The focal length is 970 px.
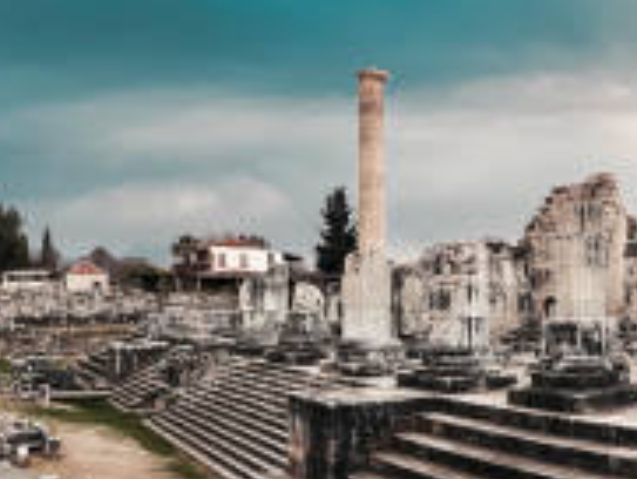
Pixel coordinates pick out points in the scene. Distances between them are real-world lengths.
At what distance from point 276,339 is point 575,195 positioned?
1028 cm

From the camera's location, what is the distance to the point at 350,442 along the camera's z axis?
1137cm

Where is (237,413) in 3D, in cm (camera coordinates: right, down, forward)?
(-133, 312, 1760)

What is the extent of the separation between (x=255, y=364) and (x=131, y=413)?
3687 millimetres

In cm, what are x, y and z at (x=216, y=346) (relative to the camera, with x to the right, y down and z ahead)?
(-239, 273, 2507)

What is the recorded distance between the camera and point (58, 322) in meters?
51.1

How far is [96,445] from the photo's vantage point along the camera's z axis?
59.1ft

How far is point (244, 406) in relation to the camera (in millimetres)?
17741

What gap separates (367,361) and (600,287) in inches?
235

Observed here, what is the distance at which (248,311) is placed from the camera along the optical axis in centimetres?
2786

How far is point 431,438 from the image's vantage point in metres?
11.0

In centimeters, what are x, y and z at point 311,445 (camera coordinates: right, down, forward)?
(-3, 247, 1165)

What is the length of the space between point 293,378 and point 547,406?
835cm

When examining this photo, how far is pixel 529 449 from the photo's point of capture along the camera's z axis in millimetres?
9378

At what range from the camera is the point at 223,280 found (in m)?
77.3

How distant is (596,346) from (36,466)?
8867 millimetres

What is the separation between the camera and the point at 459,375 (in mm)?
12531
